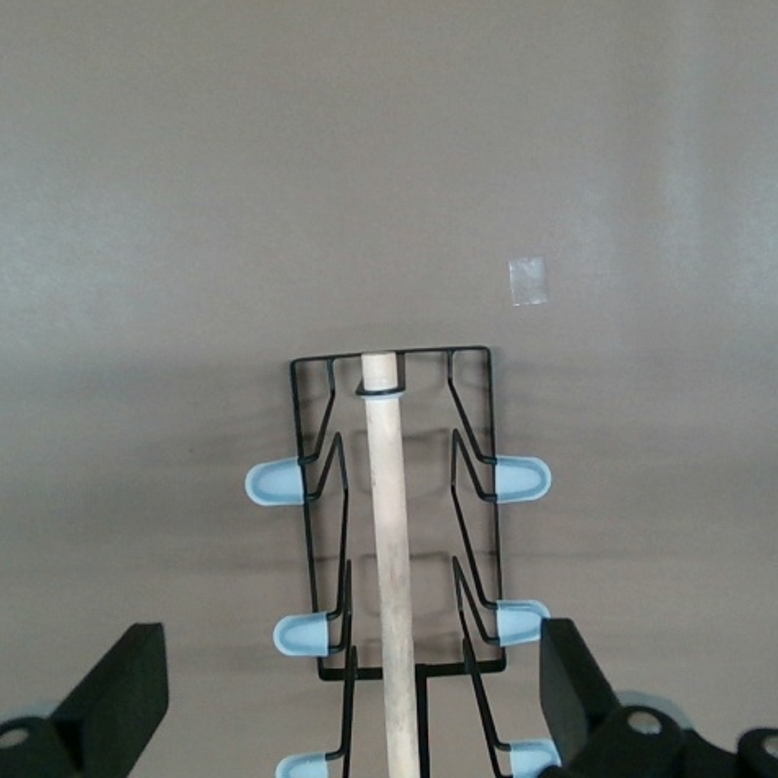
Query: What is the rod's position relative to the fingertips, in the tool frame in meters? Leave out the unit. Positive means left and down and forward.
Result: [-0.003, -0.065, 0.087]
